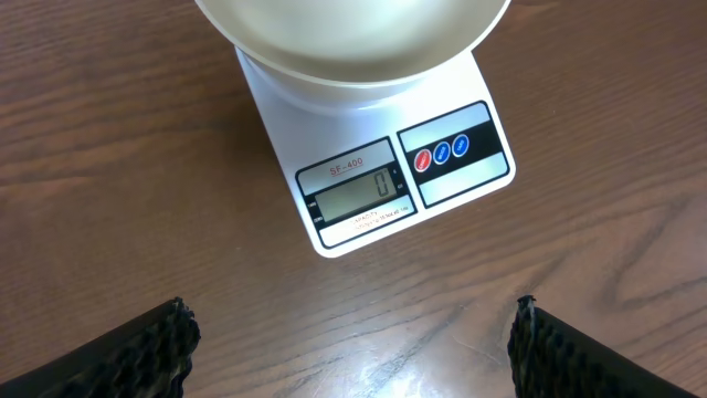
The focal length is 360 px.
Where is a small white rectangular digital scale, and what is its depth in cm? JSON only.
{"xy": [389, 161], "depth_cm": 24.0}
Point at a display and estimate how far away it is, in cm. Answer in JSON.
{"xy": [369, 189], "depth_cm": 23.8}
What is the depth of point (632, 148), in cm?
27.5
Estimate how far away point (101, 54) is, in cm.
25.2
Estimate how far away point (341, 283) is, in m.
0.248
